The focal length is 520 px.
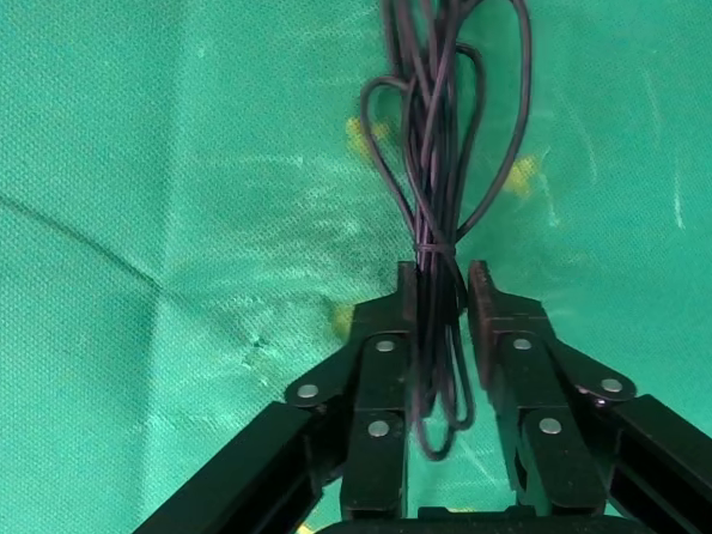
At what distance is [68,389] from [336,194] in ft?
0.33

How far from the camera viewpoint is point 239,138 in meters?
0.16

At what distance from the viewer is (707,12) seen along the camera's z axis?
17.7 cm

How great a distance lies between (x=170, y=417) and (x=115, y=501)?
0.111ft

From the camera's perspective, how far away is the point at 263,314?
0.17 meters

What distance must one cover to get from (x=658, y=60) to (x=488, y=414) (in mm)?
145

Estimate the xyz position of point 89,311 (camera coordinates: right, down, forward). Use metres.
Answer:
(-0.079, 0.014, 0.164)

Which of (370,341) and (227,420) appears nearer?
(370,341)

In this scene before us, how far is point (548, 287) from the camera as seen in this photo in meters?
0.19

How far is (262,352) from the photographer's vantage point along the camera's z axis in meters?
0.18

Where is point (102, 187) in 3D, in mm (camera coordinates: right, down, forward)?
(-72, -23, 157)

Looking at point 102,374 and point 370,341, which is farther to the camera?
point 102,374

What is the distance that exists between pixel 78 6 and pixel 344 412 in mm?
128

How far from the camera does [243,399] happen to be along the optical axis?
0.18 m

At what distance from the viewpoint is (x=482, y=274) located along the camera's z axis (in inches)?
5.69

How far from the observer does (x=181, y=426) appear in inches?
6.97

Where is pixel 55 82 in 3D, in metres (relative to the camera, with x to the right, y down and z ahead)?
(-0.080, -0.050, 0.150)

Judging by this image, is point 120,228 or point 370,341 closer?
point 370,341

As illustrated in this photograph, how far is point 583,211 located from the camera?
0.18 meters

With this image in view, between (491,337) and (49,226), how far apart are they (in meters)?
0.13

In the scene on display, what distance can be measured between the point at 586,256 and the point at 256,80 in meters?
0.13
